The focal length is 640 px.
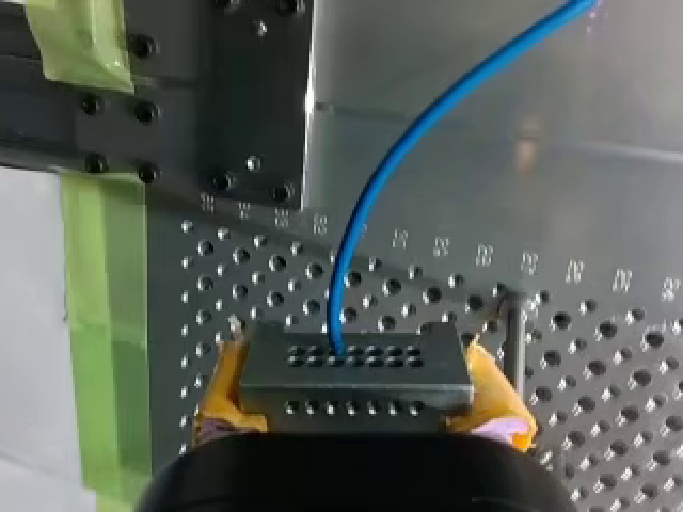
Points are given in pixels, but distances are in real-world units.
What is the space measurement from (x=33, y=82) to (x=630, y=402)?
0.33 m

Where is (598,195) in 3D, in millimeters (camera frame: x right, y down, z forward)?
(109, -26, 274)

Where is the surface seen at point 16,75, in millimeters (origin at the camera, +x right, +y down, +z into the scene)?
(-165, -92, 332)

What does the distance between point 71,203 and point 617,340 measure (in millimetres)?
285

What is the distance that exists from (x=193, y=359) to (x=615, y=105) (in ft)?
0.82

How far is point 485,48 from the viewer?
0.27 metres

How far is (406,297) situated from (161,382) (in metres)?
0.16

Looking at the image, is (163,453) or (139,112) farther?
(163,453)

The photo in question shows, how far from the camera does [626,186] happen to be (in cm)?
27.0

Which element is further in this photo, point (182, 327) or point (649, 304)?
point (182, 327)

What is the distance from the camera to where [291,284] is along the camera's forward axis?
330 millimetres

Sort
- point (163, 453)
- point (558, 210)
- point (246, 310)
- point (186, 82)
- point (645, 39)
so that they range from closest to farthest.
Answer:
point (645, 39), point (558, 210), point (186, 82), point (246, 310), point (163, 453)

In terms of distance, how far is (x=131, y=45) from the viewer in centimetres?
30.7

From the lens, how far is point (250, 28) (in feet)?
0.94

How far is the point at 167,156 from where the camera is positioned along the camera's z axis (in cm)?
32.2

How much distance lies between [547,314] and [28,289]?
0.949 ft

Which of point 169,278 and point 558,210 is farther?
point 169,278

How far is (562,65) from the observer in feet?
0.86

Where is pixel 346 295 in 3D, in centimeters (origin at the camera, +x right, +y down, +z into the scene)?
(0.3, 2.0, 32.2)

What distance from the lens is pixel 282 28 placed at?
11.08 inches

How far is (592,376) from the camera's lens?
0.990ft

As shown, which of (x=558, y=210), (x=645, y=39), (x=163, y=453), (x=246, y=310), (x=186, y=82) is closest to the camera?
(x=645, y=39)

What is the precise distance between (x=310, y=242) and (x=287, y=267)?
20mm
